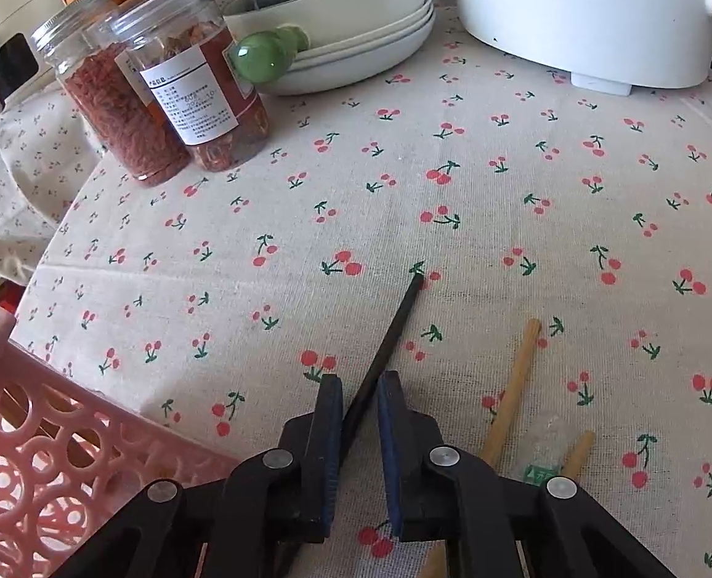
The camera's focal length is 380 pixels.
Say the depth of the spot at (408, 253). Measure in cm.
15.2

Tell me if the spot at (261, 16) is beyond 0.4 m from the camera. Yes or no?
No.

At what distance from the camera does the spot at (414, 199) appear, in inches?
6.6

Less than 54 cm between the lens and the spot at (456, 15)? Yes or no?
Yes.

